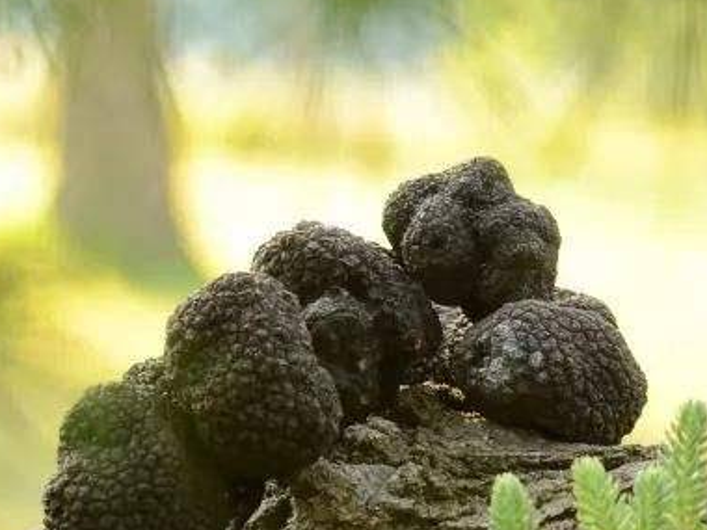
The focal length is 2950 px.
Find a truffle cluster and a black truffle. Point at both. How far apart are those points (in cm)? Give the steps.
Truffle cluster: pixel (328, 376), depth ≈ 60.5 cm
Black truffle: pixel (133, 497), depth ≈ 59.9 cm
Offset across the image ≈ 4.7 cm
Depth offset = 60.5 - 59.9 = 0.6 cm
Straight-line distance = √(offset across the image² + depth offset²) = √(4.7² + 0.6²) = 4.7 cm
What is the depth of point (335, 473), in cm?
60.5
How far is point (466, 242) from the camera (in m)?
0.643
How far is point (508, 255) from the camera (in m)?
0.642
